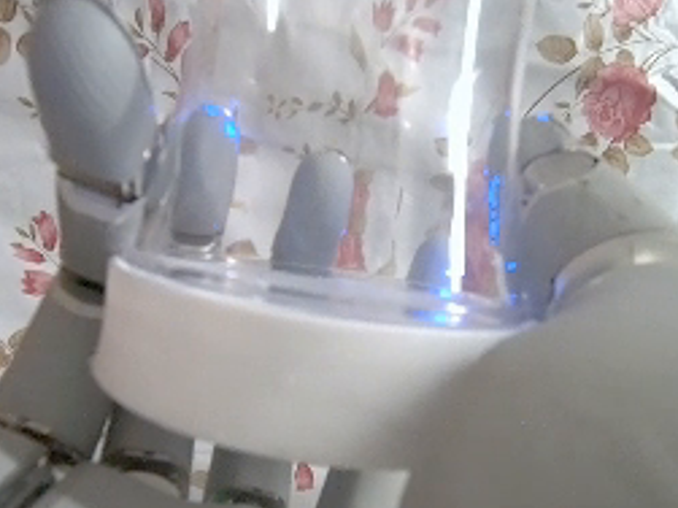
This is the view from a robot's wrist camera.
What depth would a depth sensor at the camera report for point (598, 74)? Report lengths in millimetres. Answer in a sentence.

The estimated depth of point (598, 74) from the camera is 456 millimetres.

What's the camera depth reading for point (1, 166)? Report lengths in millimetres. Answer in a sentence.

Point (1, 166) has a depth from the camera of 409 millimetres.

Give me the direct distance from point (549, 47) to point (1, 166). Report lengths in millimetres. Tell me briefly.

Straight-line distance, point (549, 47) to point (1, 166): 383 millimetres.

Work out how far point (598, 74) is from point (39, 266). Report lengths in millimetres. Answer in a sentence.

The distance from point (598, 74) to point (39, 266) is 406 millimetres.

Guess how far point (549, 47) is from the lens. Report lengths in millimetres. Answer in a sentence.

From where the picture was taken, point (549, 47) is about 454 millimetres away.

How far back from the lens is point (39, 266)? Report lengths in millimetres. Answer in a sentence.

Point (39, 266) sits 405 millimetres from the camera.

